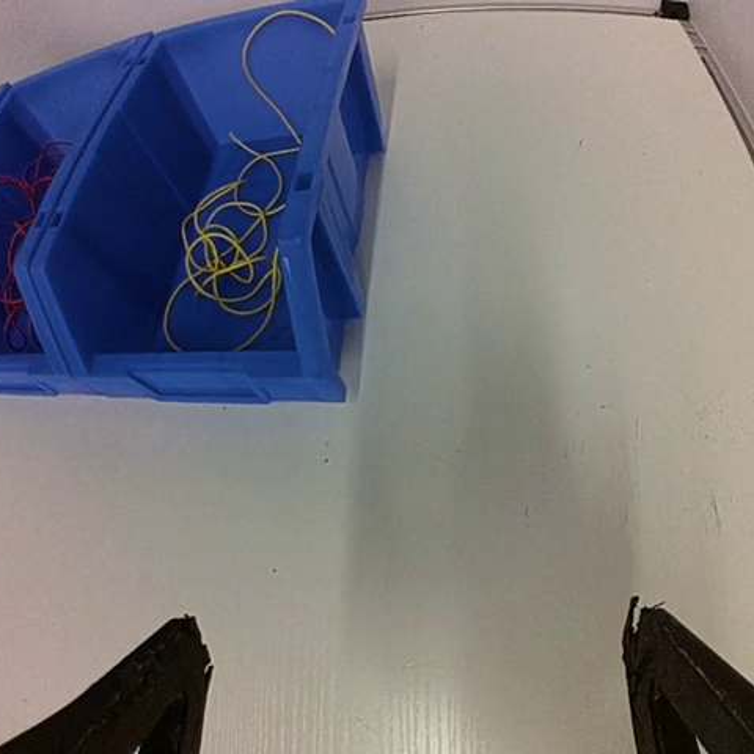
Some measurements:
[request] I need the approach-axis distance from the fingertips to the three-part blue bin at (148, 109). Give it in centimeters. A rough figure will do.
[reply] Approx. 28 centimeters
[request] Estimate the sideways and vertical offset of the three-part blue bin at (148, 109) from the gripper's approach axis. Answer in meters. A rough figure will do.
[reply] 0.17 meters to the left, 0.11 meters up
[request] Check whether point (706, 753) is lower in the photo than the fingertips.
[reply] Yes
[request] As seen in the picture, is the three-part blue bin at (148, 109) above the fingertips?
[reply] Yes
